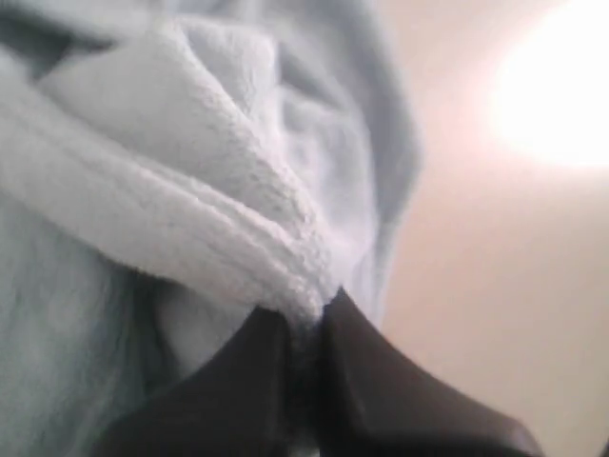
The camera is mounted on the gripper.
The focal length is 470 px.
What's the 3D distance the spot at pixel (509, 103) to the spot at pixel (339, 336)? Answer in a sentence.
Answer:
From the spot at pixel (509, 103) to the spot at pixel (339, 336) it is 40 cm.
Which is farther out, the spot at pixel (509, 103) or the spot at pixel (597, 106)? Answer in a sentence.
Answer:
Of the spot at pixel (509, 103) and the spot at pixel (597, 106), the more distant from the viewpoint is the spot at pixel (597, 106).
Distance between the spot at pixel (501, 100) and the spot at pixel (599, 415) please
Answer in a sentence.
Answer:
The segment joining the spot at pixel (501, 100) and the spot at pixel (599, 415) has a length of 29 cm.
Which is closer to where the photo was taken from, the spot at pixel (422, 213) or the spot at pixel (501, 100)? Answer in a sentence.
Answer:
Of the two, the spot at pixel (422, 213) and the spot at pixel (501, 100), the one nearest the camera is the spot at pixel (422, 213).
Between the spot at pixel (571, 50) and the spot at pixel (422, 213), what's the distance? Answer in a sentence.
Answer:
The estimated distance from the spot at pixel (422, 213) to the spot at pixel (571, 50) is 27 cm.
Say which is nearer to the lens: the spot at pixel (571, 50) or the spot at pixel (339, 336). Answer in a sentence.
Answer:
Of the spot at pixel (571, 50) and the spot at pixel (339, 336), the camera is closer to the spot at pixel (339, 336).
